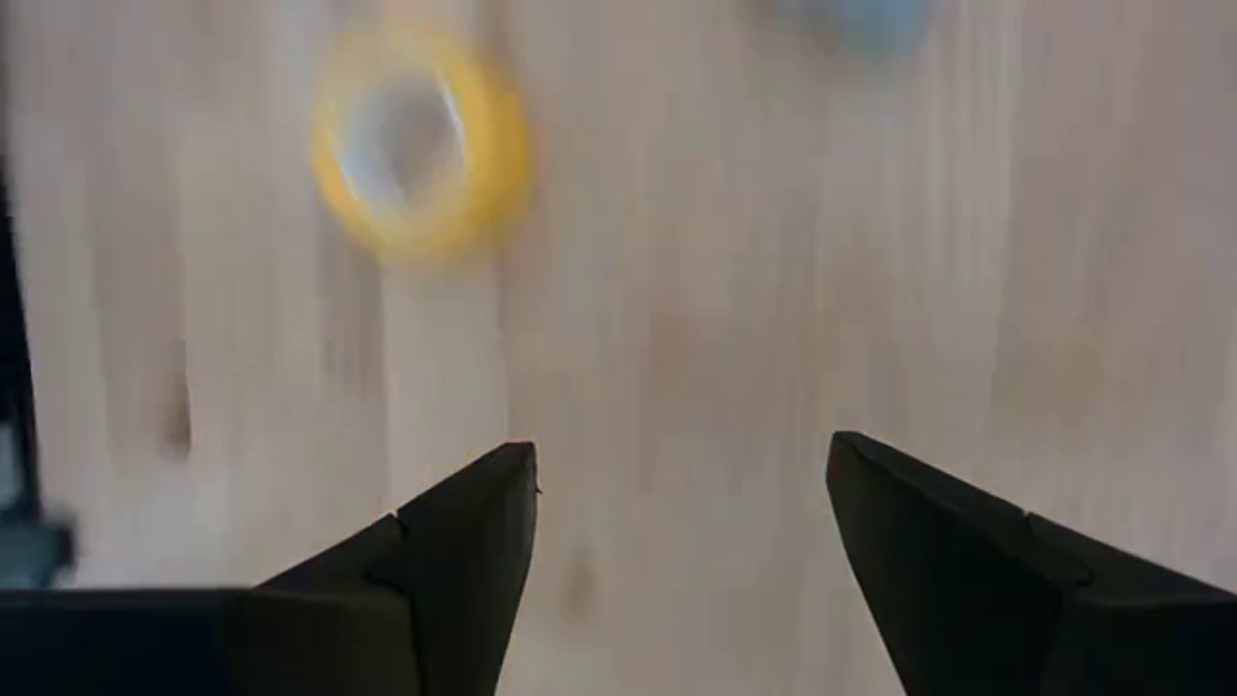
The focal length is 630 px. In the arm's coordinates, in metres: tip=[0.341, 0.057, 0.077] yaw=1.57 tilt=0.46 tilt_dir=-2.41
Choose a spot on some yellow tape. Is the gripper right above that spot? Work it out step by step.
Yellow tape: pixel (470, 200)
Spot straight below the gripper: (742, 411)
Error right in the image ≈ -0.072 m
Error up in the image ≈ 0.061 m
Image right, in the arm's axes = (cos(yaw), sin(yaw)) = (cos(1.57), sin(1.57)) = (0.001, 1.000)
Image up, in the arm's axes = (-sin(yaw), cos(yaw)) = (-1.000, 0.001)
Move = error right × image right + error up × image up = -0.072 × (0.001, 1.000) + 0.061 × (-1.000, 0.001) = (-0.061, -0.072) m
Target = tip + move = (0.341, 0.057) + (-0.061, -0.072) = (0.280, -0.015) m
Length of the move = √((-0.061)² + (-0.072)²) = 0.094 m
Lined up (within 0.02 m)? 0.094 ≥ 0.02, so no
